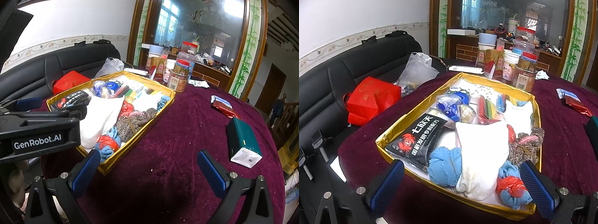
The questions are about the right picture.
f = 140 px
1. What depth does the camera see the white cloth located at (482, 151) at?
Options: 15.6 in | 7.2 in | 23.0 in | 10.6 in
7.2 in
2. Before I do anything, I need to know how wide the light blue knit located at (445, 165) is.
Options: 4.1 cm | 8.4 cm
4.1 cm
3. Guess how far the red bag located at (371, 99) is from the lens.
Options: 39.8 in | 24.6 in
24.6 in
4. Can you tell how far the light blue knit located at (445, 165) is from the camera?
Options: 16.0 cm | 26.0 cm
16.0 cm
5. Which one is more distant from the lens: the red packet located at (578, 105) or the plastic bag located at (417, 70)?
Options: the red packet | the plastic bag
the plastic bag
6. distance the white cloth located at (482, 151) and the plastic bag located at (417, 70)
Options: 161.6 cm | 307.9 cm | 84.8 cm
84.8 cm
